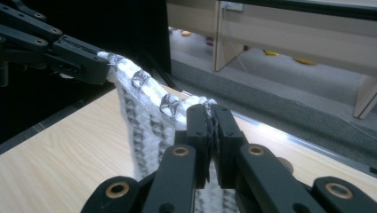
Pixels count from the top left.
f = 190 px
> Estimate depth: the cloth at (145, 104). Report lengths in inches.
6.3 inches
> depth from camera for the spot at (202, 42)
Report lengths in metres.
2.399 metres
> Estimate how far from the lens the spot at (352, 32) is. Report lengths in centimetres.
114.2 centimetres
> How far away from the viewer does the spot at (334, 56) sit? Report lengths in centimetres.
126.7 centimetres
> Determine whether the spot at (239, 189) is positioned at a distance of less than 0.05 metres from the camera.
No
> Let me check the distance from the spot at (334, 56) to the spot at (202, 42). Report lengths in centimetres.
145.7 centimetres
